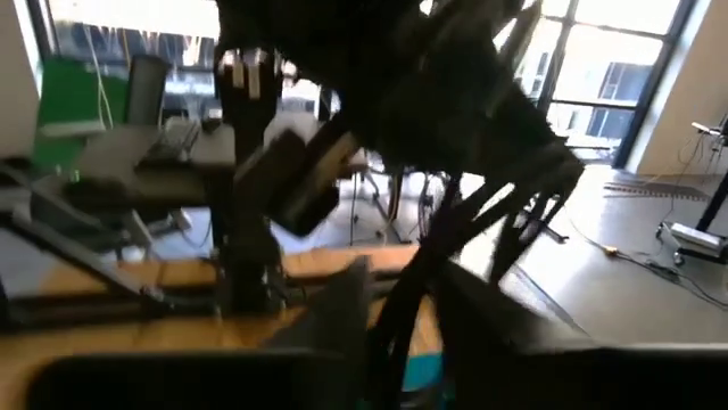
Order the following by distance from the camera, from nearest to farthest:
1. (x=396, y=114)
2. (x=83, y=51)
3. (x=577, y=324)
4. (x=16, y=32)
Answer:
(x=396, y=114) < (x=577, y=324) < (x=16, y=32) < (x=83, y=51)

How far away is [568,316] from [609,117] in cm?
366.4

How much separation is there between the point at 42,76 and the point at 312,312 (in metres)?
3.81

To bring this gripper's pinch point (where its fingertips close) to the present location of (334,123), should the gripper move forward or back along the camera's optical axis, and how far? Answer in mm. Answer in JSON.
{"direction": "forward", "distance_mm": 50}

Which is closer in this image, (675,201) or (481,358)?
(481,358)

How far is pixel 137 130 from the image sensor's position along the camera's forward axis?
1315 mm

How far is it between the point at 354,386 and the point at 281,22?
0.532 feet

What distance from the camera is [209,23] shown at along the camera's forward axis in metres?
3.06

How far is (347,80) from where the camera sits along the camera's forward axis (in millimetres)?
158

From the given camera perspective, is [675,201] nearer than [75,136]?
No

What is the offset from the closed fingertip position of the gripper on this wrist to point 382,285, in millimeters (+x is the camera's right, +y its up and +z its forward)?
(13, -146, 652)

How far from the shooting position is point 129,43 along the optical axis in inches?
117.95

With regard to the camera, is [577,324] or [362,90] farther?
[577,324]

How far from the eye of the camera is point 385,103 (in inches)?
5.90

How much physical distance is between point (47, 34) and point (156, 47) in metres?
0.76

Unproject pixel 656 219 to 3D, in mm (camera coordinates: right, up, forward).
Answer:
(2908, -142, 3717)

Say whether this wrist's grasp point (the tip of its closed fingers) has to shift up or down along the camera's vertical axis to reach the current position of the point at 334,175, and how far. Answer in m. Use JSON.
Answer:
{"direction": "up", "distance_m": 0.032}

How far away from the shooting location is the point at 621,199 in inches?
162.94

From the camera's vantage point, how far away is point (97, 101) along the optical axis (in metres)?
2.65

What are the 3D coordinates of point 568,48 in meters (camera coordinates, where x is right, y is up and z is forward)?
(2.266, 1.805, 4.209)

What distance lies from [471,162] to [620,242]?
367.9 cm

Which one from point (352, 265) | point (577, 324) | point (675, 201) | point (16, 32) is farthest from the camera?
point (675, 201)

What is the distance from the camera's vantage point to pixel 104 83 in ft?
8.96

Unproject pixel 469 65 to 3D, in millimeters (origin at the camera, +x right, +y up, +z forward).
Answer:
(40, 57, 151)

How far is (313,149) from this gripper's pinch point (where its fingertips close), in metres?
0.07

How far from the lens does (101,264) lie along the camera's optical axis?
21.98 inches

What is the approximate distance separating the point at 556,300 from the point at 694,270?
1.41m
